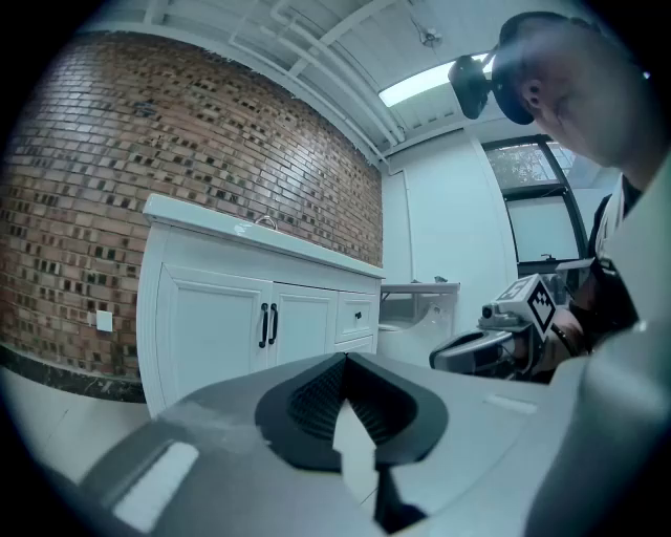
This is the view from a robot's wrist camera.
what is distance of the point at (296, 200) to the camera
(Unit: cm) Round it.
About 103 cm.
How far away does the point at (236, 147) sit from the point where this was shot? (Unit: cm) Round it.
About 72 cm.
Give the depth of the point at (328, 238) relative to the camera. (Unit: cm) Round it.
About 124 cm.
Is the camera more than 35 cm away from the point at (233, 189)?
Yes.
